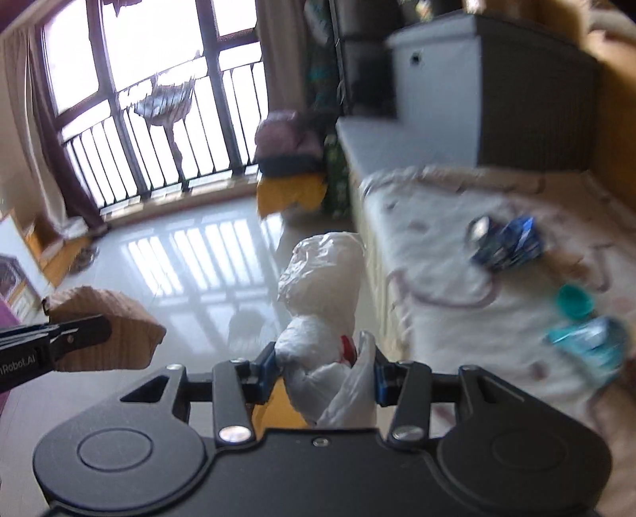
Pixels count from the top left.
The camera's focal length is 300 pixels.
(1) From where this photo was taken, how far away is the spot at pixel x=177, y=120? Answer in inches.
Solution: I'd estimate 43.2 in.
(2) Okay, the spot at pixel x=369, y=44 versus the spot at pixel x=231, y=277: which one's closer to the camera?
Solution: The spot at pixel x=369, y=44 is closest.
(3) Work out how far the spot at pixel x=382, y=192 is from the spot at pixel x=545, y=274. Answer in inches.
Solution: They're about 11.8 in apart.
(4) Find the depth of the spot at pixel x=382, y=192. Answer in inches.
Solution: About 19.4 in from the camera.
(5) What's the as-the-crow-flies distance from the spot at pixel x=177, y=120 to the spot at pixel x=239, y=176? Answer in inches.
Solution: I'd say 34.4 in.
